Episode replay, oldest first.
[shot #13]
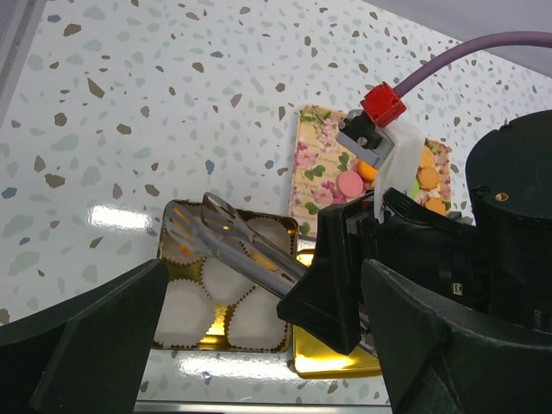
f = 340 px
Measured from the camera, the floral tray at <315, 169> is 21in away.
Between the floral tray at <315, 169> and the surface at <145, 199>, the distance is 10in.
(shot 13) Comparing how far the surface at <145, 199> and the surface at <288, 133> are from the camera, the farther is the surface at <288, 133>.
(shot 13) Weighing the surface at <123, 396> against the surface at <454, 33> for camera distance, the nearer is the surface at <123, 396>.
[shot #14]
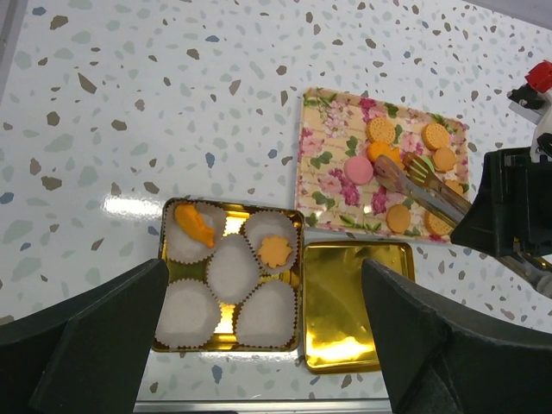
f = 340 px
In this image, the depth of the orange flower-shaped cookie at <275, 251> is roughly 17in.
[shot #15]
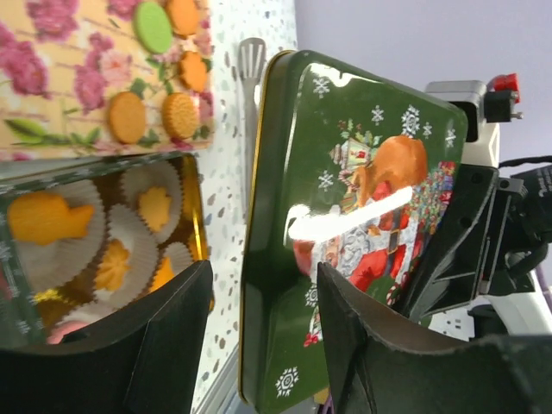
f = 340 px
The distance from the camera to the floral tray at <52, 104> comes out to 9in.
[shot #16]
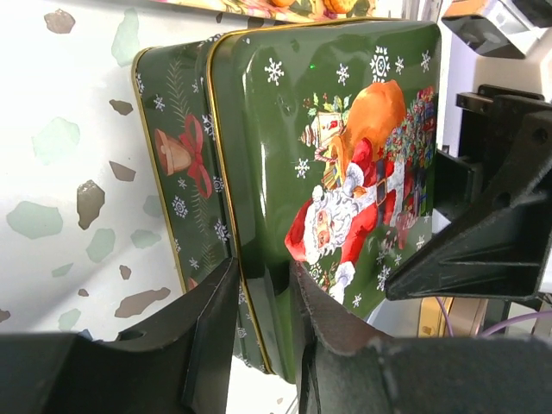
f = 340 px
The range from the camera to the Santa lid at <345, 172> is 6in.
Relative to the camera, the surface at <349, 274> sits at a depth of 7in.
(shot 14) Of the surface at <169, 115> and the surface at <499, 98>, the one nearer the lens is the surface at <169, 115>.
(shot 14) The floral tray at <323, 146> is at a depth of 20in.
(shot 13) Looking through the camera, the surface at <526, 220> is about 5in away.
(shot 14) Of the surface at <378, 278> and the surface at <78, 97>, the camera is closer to the surface at <378, 278>.
